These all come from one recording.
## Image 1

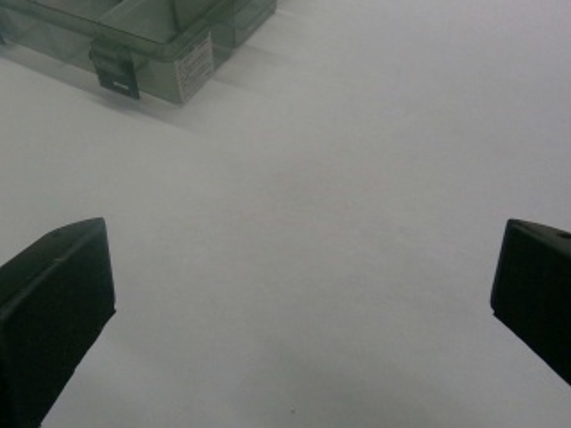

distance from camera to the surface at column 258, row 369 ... 15.0 cm
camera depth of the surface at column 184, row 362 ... 15.0 cm
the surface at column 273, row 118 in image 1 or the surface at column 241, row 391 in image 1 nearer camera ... The surface at column 241, row 391 in image 1
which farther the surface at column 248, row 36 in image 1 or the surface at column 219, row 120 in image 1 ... The surface at column 248, row 36 in image 1
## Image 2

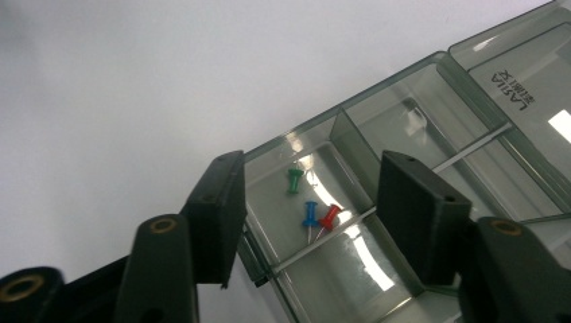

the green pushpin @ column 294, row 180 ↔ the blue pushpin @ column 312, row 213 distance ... 2.0 cm
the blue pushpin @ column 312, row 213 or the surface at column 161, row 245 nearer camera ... The surface at column 161, row 245
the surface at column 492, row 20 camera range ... 20.5 cm
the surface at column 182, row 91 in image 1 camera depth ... 22.0 cm
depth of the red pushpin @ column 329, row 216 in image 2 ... 15.9 cm
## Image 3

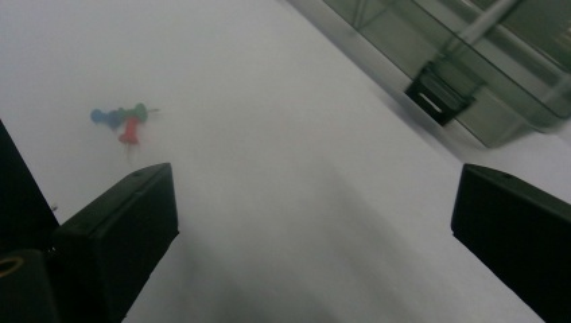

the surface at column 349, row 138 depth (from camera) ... 15.1 cm
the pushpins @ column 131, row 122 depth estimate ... 15.7 cm
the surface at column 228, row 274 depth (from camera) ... 13.5 cm
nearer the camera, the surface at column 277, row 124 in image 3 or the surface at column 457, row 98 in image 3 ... The surface at column 457, row 98 in image 3
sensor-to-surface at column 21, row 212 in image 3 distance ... 16.2 cm
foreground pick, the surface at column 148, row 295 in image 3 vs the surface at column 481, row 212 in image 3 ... The surface at column 481, row 212 in image 3
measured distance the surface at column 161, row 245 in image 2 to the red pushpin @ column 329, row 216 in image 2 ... 11.0 cm
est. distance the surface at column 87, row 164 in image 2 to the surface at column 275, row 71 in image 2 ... 12.8 cm
